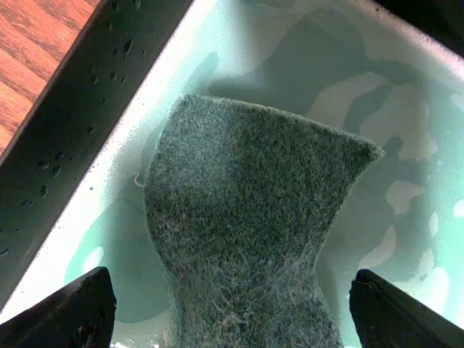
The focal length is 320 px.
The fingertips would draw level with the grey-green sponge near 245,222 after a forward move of 0.6 cm.
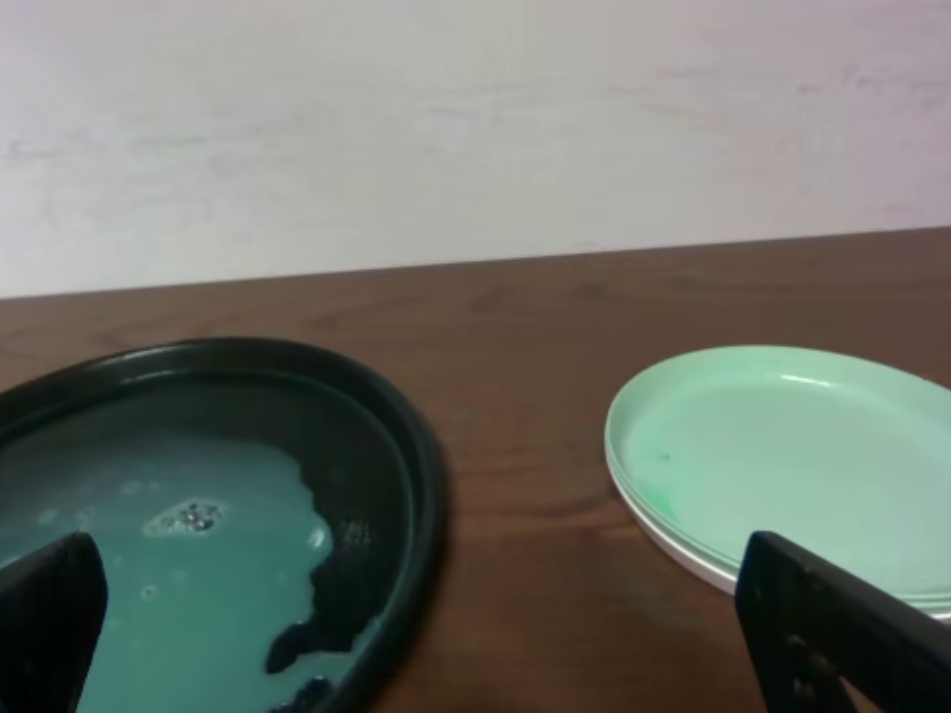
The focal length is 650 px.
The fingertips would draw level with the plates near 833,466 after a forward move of 19.9 cm.
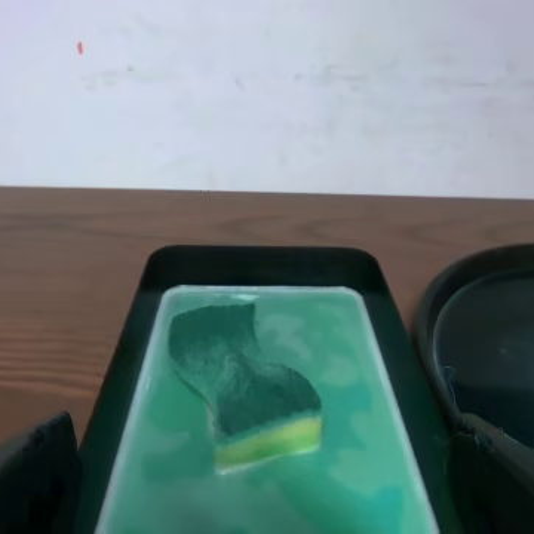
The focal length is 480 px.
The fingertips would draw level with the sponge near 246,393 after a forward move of 14.9 cm.
